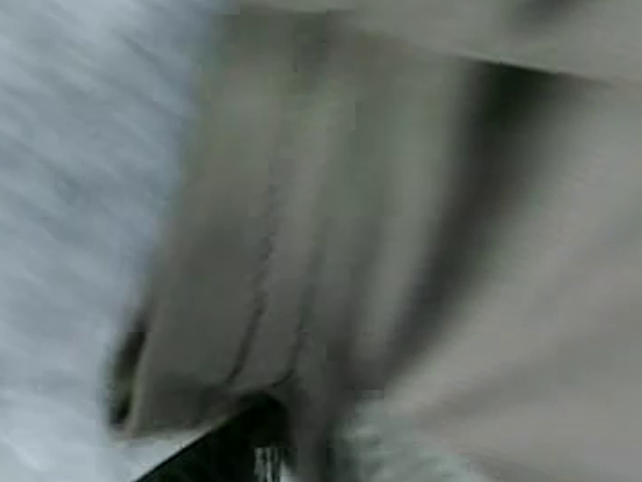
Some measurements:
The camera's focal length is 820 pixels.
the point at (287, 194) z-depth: 0.122 m
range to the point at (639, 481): 0.134 m
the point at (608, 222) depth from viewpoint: 0.128 m
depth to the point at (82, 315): 0.116 m
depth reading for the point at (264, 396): 0.127 m
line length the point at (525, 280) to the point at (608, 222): 0.015 m
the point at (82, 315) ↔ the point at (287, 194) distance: 0.034 m
